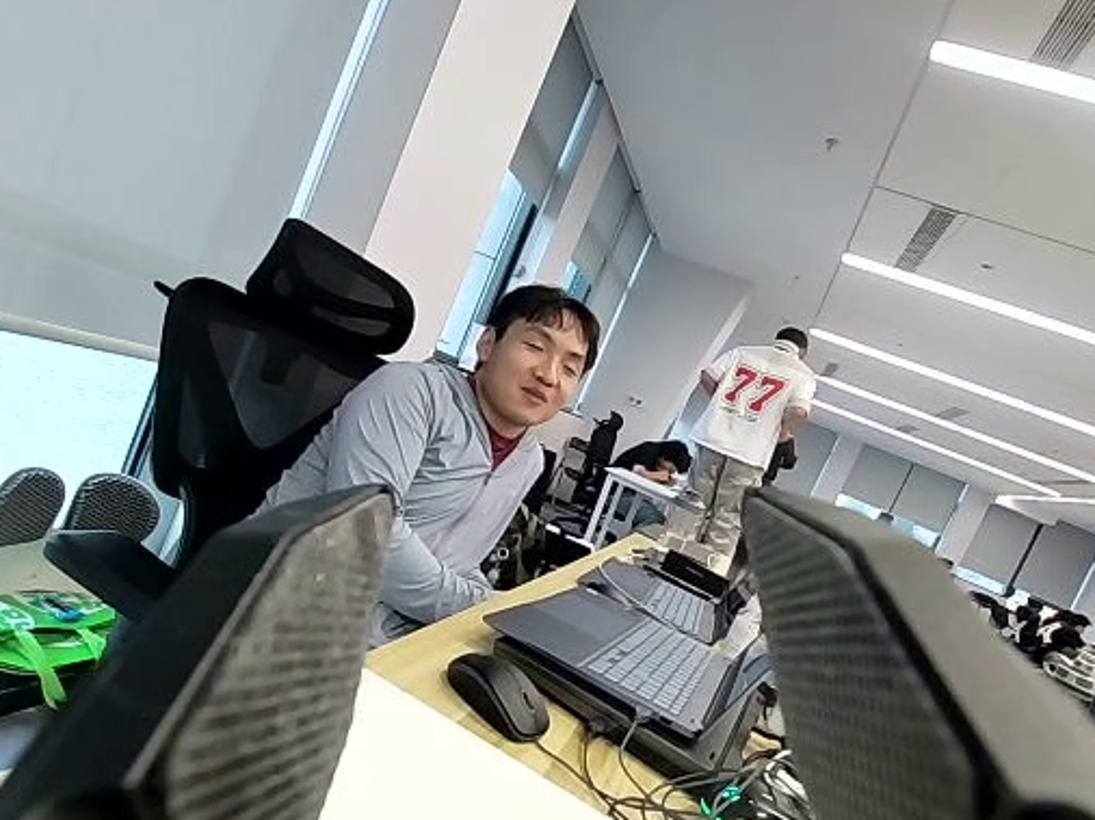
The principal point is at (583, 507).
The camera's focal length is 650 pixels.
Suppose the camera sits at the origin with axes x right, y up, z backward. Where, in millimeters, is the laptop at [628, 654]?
[72, -202, -779]
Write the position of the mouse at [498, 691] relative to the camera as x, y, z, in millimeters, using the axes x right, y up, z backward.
[-62, -184, -582]
